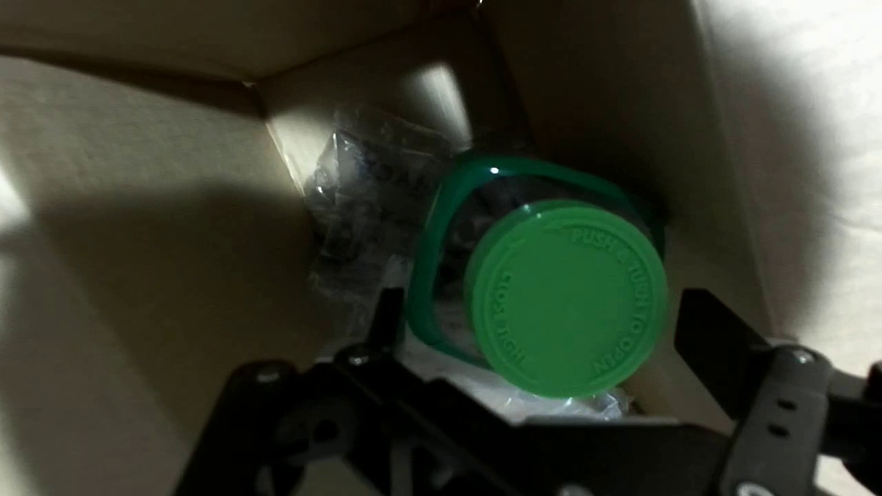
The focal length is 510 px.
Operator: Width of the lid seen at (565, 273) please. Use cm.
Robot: 5.7 cm
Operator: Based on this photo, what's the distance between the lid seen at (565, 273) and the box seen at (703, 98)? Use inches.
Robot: 2.3 in
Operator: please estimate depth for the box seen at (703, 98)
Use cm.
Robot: 13.3 cm
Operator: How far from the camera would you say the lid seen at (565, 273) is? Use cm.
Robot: 13.9 cm
